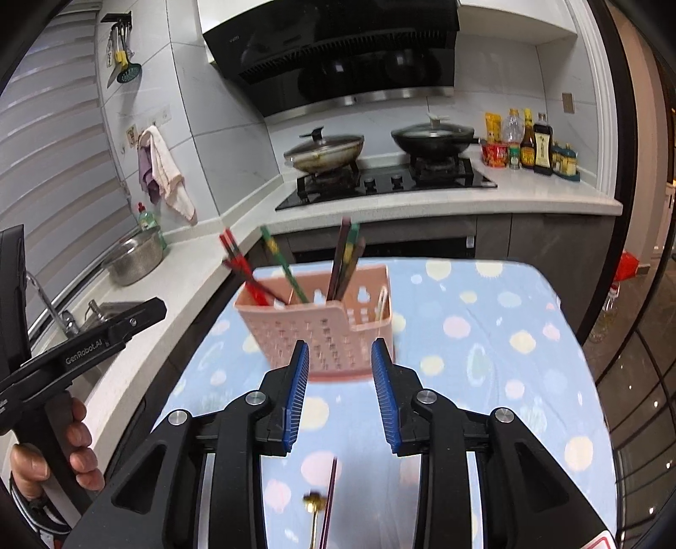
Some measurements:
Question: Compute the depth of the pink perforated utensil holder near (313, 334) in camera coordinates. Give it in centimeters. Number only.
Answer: 30.2

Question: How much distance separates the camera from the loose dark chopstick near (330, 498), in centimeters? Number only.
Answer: 21.7

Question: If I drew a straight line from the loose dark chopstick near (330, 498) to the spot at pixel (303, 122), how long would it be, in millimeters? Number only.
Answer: 1358

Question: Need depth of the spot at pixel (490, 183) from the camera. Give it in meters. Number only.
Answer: 0.709

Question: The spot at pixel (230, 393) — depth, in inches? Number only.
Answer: 14.2

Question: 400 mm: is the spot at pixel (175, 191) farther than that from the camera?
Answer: yes

